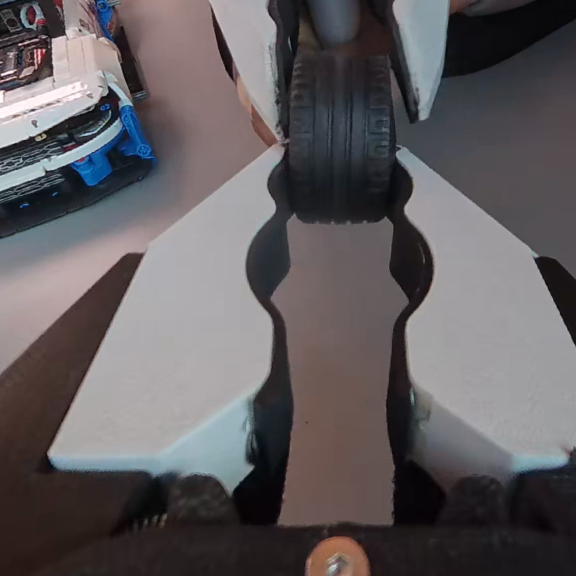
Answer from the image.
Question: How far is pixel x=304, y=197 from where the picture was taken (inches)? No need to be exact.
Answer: Roughly 5 inches

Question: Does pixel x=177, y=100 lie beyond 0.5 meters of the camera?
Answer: No

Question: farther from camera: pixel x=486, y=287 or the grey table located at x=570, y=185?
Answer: The grey table located at x=570, y=185

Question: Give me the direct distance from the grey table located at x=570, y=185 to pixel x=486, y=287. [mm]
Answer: Roughly 171 millimeters

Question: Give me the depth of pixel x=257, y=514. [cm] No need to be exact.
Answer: Roughly 18 centimeters

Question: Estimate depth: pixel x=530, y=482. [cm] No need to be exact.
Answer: Roughly 6 centimeters

